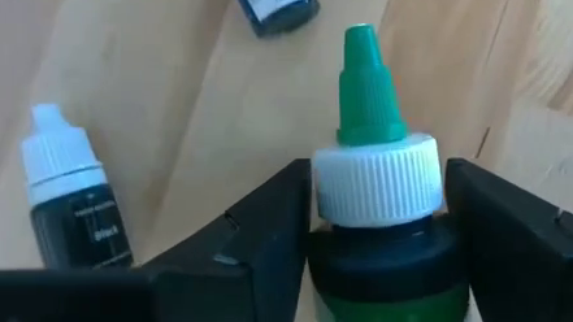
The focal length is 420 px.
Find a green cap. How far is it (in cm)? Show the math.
Position in the image: (373, 125)
Endpoints: (372, 26), (372, 143)
Size in pixels = 143 - 26 = 117 px
True size ≈ 2.7 cm
Depth = focal length · true size / size in pixels = 420 · 2.7 / 117 = 9.7 cm
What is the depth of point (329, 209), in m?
0.09
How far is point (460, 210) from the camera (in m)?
0.10
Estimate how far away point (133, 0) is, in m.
0.12
